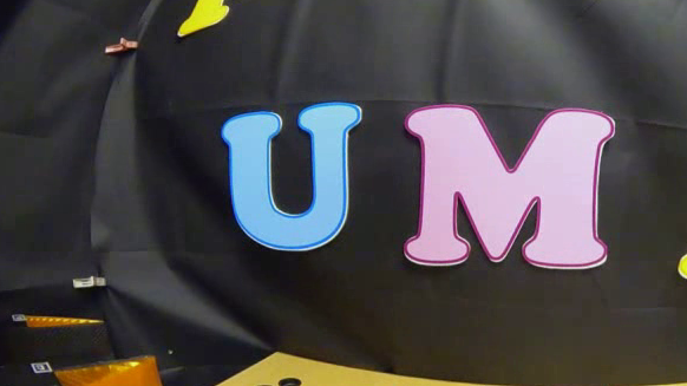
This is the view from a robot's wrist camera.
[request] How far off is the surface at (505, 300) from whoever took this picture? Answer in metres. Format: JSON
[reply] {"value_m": 0.57}
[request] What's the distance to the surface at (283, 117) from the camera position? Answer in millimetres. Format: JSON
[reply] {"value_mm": 730}
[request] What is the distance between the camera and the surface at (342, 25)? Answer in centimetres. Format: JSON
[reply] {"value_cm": 69}
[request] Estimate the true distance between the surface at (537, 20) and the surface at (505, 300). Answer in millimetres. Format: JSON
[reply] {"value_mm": 567}
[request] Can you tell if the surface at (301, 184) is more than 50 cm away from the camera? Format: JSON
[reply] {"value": true}
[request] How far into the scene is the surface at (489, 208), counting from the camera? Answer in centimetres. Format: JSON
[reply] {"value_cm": 57}
